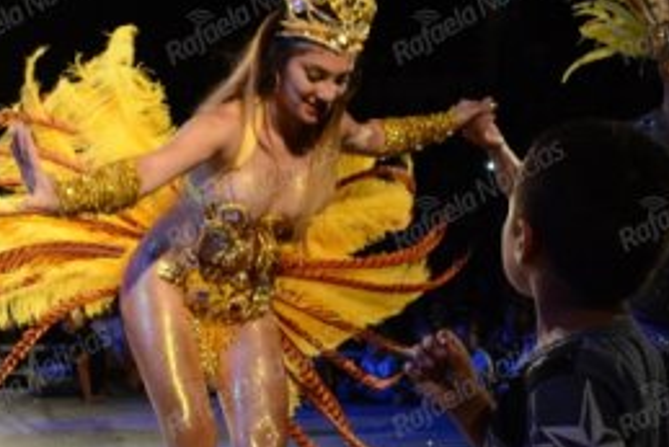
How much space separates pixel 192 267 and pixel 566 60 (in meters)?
17.7

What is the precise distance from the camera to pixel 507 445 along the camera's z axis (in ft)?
5.44

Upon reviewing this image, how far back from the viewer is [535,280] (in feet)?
5.65

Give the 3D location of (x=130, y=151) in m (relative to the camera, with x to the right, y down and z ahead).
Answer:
(-0.75, -0.26, 3.99)

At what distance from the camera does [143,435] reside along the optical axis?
302 inches

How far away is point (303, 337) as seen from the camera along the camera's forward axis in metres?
3.96

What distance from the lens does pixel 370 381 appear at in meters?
4.40

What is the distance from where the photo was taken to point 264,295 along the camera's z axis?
3.28 meters

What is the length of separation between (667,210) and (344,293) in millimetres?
2444

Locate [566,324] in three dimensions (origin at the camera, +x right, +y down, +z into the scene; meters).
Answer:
(0.34, 0.15, 1.67)

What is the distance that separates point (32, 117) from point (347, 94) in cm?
132

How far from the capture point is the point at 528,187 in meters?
1.67

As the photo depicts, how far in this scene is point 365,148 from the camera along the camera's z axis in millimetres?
3632

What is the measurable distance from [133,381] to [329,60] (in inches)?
316

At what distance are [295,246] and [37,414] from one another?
5.74m

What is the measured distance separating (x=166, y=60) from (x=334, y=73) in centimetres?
1267

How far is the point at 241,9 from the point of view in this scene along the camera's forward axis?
13.5m

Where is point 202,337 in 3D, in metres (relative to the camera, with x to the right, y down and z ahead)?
(-0.40, 0.34, 3.28)
